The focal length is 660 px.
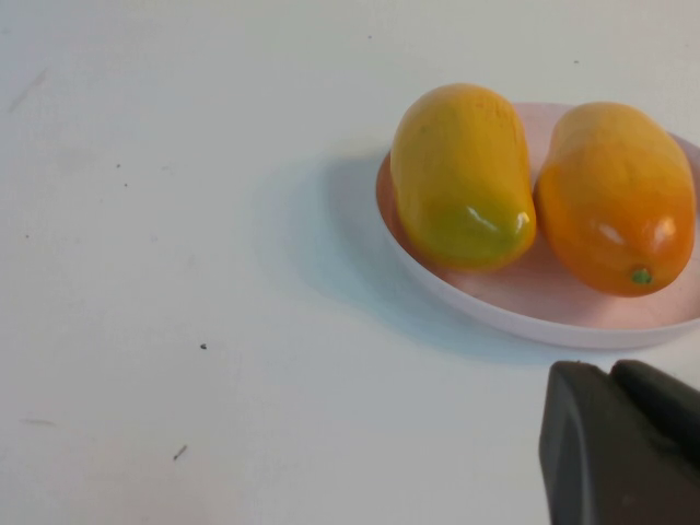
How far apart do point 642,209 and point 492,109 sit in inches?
3.24

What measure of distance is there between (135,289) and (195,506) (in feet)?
0.40

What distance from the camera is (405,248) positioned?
0.31 m

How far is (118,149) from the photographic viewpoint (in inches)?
16.00

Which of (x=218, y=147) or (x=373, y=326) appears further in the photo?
(x=218, y=147)

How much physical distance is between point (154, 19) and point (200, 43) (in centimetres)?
6.7

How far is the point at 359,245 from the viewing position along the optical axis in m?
0.33

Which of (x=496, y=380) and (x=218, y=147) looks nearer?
(x=496, y=380)

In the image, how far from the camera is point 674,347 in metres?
0.28

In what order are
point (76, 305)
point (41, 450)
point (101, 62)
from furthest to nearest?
point (101, 62)
point (76, 305)
point (41, 450)

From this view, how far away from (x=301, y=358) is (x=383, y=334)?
0.04 m

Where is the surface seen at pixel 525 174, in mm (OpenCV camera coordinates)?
(78, -42, 289)

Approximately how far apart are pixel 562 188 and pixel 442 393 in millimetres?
104

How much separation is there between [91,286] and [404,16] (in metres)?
0.35

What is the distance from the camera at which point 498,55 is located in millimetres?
480

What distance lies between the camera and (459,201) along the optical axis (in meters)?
0.28

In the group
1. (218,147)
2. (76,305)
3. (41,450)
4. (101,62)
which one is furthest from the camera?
(101,62)

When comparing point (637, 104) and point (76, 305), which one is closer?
point (76, 305)

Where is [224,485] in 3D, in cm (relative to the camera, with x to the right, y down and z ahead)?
(-4.3, 7.7, 23.7)

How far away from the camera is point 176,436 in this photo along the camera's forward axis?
254mm

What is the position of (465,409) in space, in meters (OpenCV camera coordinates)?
(0.046, 0.054, 0.256)

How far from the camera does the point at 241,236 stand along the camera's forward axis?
34.0cm

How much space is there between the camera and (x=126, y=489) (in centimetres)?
23.8
